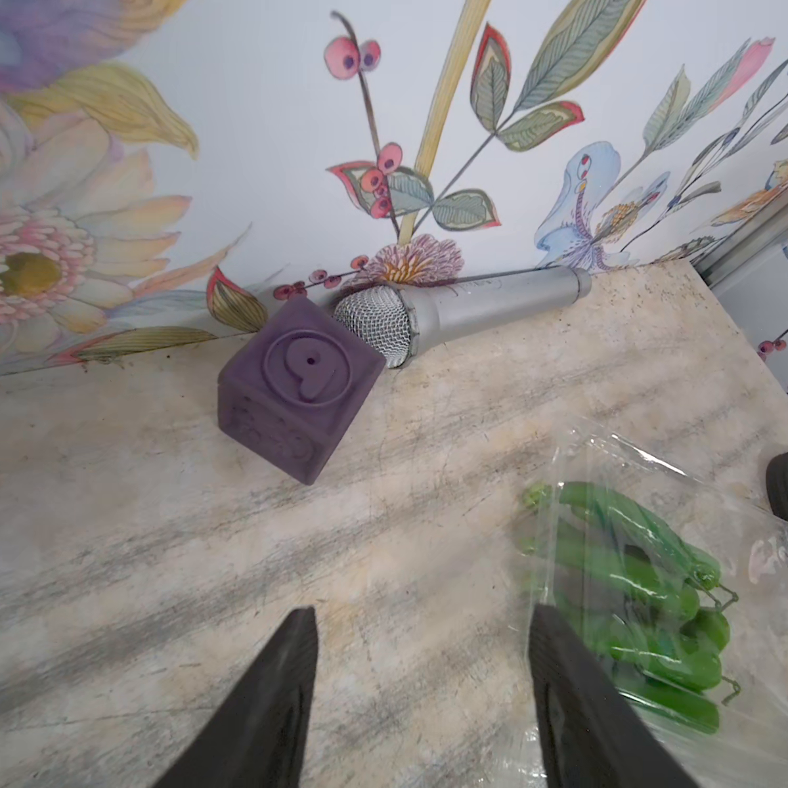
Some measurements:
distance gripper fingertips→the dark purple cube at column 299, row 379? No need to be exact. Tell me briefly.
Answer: approx 127 mm
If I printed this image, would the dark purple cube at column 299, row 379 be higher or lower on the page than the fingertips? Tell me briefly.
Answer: The dark purple cube at column 299, row 379 is higher in the image.
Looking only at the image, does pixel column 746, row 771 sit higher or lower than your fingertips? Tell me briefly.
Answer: Pixel column 746, row 771 is lower in the image.
